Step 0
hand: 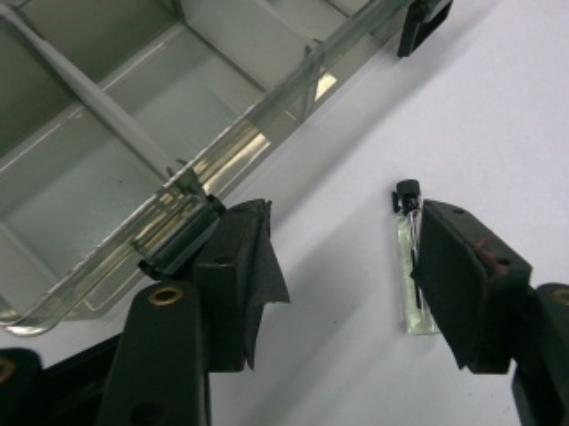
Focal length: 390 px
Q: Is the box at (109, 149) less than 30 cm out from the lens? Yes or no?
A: yes
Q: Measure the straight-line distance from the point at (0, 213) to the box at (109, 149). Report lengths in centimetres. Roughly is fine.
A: 4
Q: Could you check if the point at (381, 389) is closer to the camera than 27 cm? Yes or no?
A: yes
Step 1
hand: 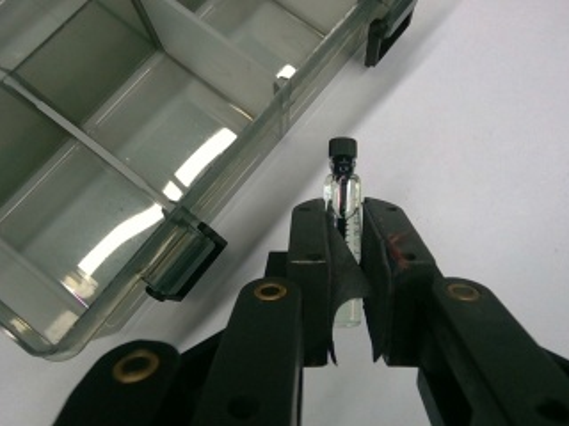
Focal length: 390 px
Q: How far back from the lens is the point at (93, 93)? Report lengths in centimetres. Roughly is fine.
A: 15
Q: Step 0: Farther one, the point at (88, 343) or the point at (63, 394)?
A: point at (88, 343)
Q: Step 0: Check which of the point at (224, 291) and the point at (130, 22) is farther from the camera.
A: point at (130, 22)
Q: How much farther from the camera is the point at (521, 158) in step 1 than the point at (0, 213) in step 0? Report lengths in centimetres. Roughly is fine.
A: 3
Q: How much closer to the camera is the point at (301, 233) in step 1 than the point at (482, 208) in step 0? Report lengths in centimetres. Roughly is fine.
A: 5
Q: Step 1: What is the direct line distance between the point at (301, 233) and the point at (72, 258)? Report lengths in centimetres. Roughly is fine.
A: 10
